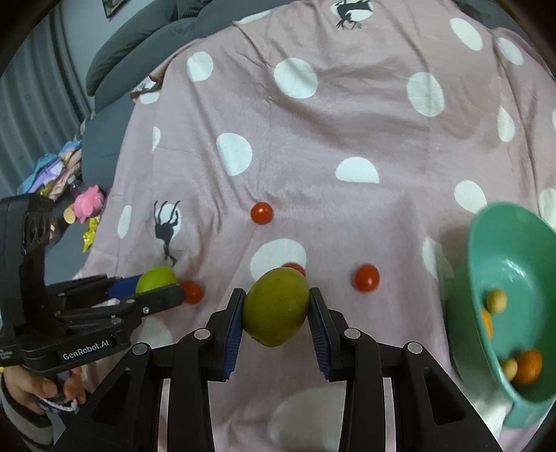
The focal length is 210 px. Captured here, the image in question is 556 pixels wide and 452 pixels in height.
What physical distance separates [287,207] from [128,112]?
1.723 feet

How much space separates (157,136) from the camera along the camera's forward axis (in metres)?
0.319

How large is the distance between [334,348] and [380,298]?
138mm

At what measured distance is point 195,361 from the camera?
0.061 metres

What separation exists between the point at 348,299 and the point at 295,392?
102mm

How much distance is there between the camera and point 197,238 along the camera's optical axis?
10.57 inches

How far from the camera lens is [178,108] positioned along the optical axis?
1.027 feet

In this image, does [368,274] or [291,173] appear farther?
[291,173]

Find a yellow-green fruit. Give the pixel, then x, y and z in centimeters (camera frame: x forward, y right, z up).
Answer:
(276, 306), at (9.7, 0.0, -3.2)

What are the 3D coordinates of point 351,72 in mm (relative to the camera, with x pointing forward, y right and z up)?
(222, 105, 236)

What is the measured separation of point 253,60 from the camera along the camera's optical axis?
0.831 ft

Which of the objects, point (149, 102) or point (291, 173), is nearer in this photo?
point (291, 173)

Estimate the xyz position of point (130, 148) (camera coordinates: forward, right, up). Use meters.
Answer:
(0.371, -0.331, 0.205)

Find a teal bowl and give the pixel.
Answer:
(487,250)

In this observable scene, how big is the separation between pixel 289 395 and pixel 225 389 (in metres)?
0.055

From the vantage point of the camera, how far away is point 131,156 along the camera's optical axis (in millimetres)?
372

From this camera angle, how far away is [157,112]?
12.54 inches

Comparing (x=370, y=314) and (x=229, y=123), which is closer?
(x=370, y=314)

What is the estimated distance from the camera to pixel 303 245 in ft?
0.861
